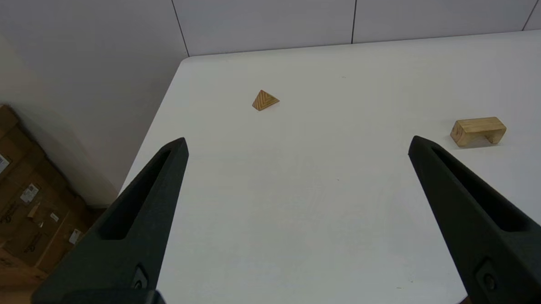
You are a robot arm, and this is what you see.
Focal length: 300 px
### Find the real distance, not the image one, between the spot at column 359, row 188 and the spot at column 114, row 179. Use meters. Round it.
0.99 m

### Find the real distance, not the image one, between the spot at column 136, row 78 and the spot at column 82, row 46. Use meters. Round it.
0.13 m

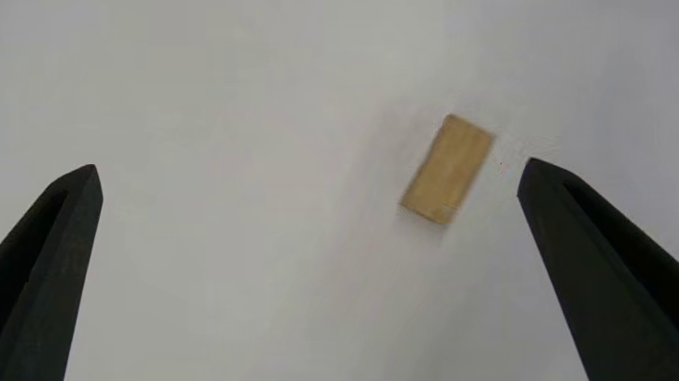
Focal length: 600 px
### Find the real distance, not the image one, between the spot at column 13, row 16 and the spot at column 430, row 77. Use meters. Round it.
0.30 m

### Find the real distance, not the image one, between the spot at column 539, row 29 and the spot at column 54, row 123. Use meters. Round it.
0.33 m

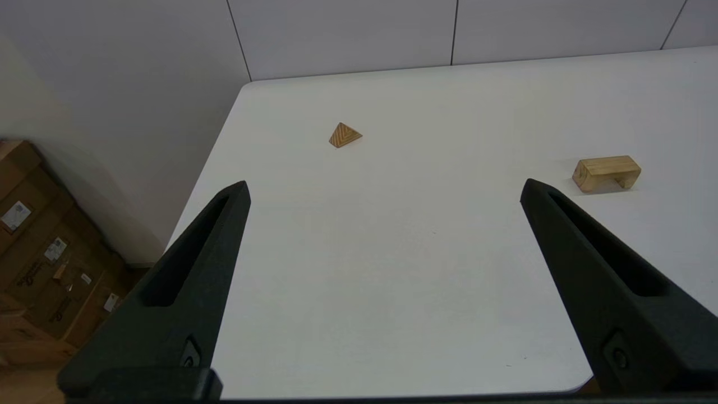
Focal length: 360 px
### Find the real distance, not the image one, between the spot at column 14, row 226 and the spot at column 244, row 303. Use meters. Round it.
0.83 m

### Find the real distance, not the image one, between the spot at column 120, row 126 and the spot at column 690, row 256. Use meters. Round it.
1.01 m

